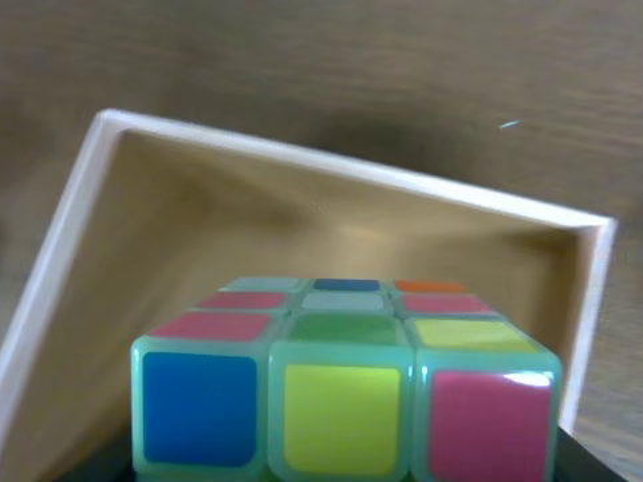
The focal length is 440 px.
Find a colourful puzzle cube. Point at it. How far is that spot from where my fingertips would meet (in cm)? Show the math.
Where the fingertips would meet: pixel (326, 399), depth ≈ 9.5 cm
Colourful puzzle cube: pixel (201, 356), depth ≈ 5.6 cm
Ahead = object depth − fingertip depth = 5.6 − 9.5 = -3.9 cm
Right of the fingertips ≈ -1.6 cm
Down from the fingertips ≈ -2.0 cm
Distance = √(ahead² + right² + down²) = √((-3.9)² + (-1.6)² + (-2.0)²) = 4.7 cm
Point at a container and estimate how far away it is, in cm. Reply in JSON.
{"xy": [201, 206], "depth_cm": 25.7}
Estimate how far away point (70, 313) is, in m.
0.176
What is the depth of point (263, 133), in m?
0.276
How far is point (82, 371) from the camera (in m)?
0.189
